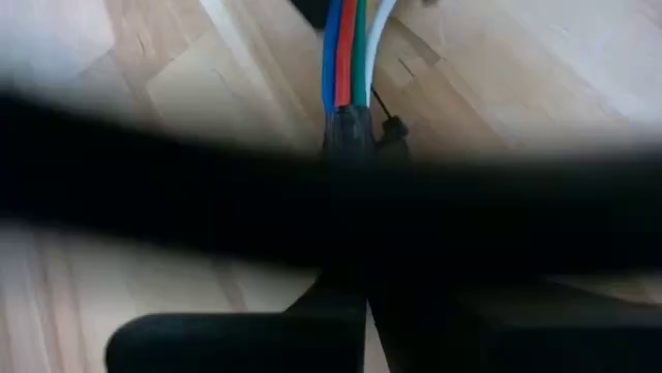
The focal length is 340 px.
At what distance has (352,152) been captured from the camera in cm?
8.3

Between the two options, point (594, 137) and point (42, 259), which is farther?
point (42, 259)

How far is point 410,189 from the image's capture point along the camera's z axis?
8.0 centimetres

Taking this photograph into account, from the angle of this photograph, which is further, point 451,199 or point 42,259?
point 42,259

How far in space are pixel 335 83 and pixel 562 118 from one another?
5.2 centimetres

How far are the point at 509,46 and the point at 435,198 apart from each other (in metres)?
0.040

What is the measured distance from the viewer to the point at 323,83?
3.39 inches

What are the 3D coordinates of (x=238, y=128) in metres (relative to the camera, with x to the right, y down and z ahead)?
(-0.026, -0.016, 0.092)

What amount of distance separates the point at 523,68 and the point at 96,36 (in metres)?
0.127

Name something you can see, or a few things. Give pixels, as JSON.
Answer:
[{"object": "cables", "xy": [351, 41]}]

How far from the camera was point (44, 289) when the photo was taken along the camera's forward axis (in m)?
0.099

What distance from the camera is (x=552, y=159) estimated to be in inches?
2.89

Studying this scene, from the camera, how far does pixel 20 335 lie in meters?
0.098

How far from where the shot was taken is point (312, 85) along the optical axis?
89 mm

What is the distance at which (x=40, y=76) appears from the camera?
11.2cm

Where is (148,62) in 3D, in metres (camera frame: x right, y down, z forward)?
(-0.056, -0.038, 0.101)
